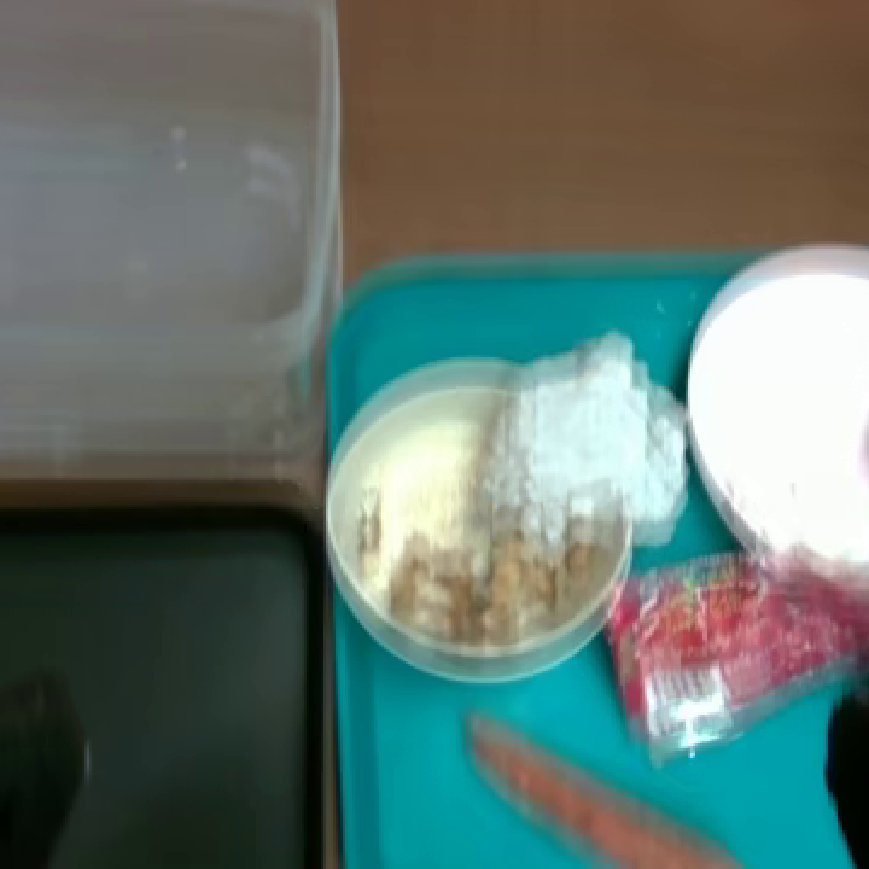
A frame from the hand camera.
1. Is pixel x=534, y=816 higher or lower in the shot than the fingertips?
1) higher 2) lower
2
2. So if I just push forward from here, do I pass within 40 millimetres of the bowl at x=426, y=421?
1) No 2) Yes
1
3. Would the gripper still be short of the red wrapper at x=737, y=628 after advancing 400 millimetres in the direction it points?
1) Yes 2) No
2
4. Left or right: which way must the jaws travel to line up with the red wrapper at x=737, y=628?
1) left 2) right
2
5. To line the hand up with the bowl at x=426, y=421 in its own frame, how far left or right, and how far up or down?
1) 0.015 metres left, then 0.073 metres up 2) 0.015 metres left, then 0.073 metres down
2
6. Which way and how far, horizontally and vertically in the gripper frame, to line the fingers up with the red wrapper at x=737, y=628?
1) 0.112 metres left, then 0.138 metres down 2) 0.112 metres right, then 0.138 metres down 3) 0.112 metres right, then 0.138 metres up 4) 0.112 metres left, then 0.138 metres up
2
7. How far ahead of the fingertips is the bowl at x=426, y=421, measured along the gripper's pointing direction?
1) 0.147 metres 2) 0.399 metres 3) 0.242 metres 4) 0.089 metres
3
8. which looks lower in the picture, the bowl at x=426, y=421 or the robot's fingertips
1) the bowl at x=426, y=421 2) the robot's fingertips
2
